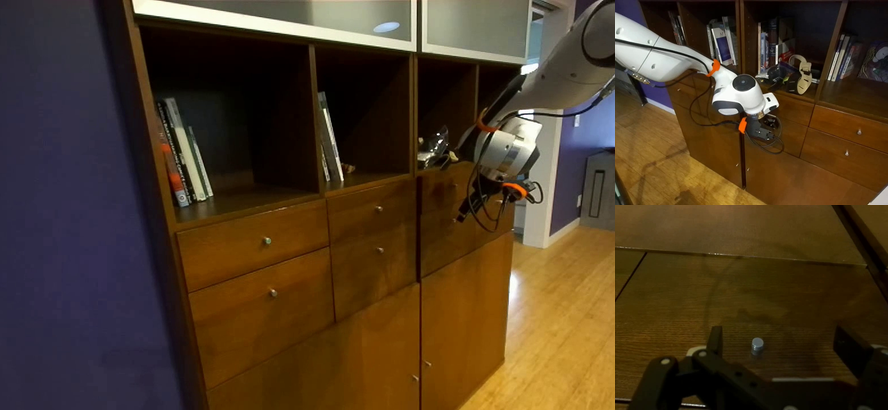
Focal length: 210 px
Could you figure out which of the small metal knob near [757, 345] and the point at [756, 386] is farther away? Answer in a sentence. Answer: The small metal knob near [757, 345] is more distant.
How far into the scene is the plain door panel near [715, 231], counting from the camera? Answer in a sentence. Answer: It's about 14.9 in away.
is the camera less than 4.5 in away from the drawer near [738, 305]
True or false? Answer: false
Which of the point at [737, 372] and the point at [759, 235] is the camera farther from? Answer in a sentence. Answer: The point at [759, 235] is further away.
